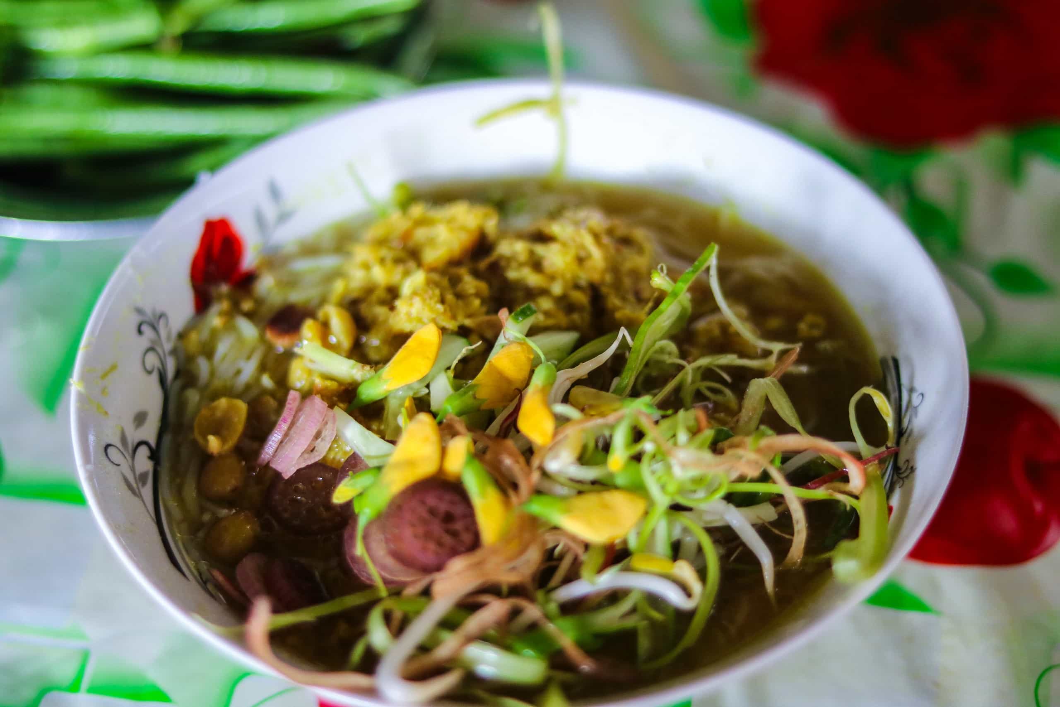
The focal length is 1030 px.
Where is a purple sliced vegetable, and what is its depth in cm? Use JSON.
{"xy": [430, 525], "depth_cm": 19.4}
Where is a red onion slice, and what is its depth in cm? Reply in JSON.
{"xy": [299, 435], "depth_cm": 22.7}
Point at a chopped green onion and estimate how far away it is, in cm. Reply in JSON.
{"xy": [661, 321], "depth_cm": 23.4}
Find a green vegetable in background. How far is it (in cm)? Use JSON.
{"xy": [225, 75], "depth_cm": 33.1}
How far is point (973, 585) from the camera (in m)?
0.249
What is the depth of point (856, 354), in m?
0.261
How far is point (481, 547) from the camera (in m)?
0.192
